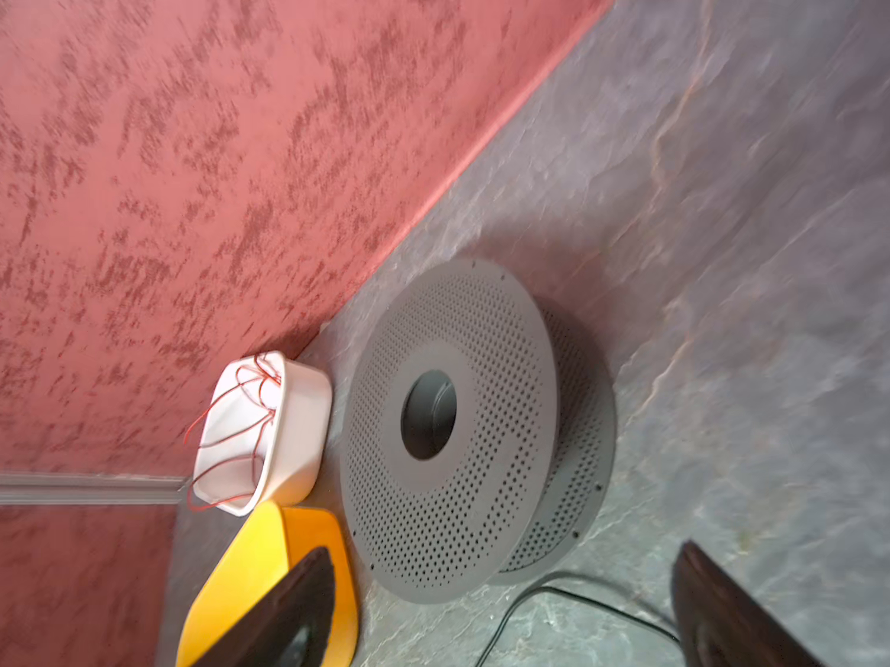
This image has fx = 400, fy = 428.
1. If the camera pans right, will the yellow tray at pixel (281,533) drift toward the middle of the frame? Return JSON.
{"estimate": "no"}
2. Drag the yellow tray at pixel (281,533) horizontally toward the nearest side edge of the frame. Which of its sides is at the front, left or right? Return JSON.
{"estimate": "left"}
